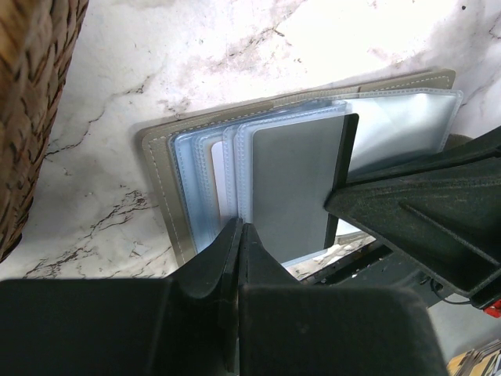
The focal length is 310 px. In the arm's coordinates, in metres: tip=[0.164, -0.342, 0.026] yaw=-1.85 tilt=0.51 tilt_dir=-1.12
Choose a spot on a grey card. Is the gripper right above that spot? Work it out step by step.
Grey card: pixel (294, 156)
Where the gripper would land: (229, 213)
Offset right in the image ≈ 0.028 m
Offset up in the image ≈ 0.034 m
Image right, in the arm's axes = (cos(yaw), sin(yaw)) = (cos(-1.85), sin(-1.85)) = (-0.276, -0.961)
Image up, in the arm's axes = (-sin(yaw), cos(yaw)) = (0.961, -0.276)
Move = offset right · image right + offset up · image up = 0.028 · (-0.276, -0.961) + 0.034 · (0.961, -0.276) = (0.025, -0.036) m
Target = tip + move = (0.164, -0.342) + (0.025, -0.036) = (0.189, -0.378) m
Length of the move = √(0.025² + (-0.036)²) = 0.044 m
Lined up (within 0.02 m)? 0.044 ≥ 0.02, so no
